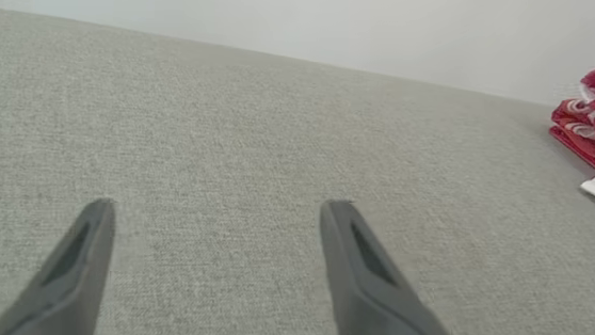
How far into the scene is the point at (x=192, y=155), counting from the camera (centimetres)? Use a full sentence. Seen from the camera, the point at (x=192, y=155) lies at a depth of 24.3 cm.
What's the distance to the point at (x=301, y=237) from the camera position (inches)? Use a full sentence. The point at (x=301, y=237) has a depth from the camera of 8.8 in.
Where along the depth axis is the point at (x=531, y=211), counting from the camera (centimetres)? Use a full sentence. The depth of the point at (x=531, y=211) is 33.0 cm.
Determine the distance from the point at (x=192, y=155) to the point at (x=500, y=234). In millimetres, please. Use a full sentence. The distance from the point at (x=192, y=155) to the point at (x=500, y=234) is 171 mm.
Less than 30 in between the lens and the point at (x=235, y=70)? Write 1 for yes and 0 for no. 1
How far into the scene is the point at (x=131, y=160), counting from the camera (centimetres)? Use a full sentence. In camera coordinates, the point at (x=131, y=160) has a depth of 22.3 cm.
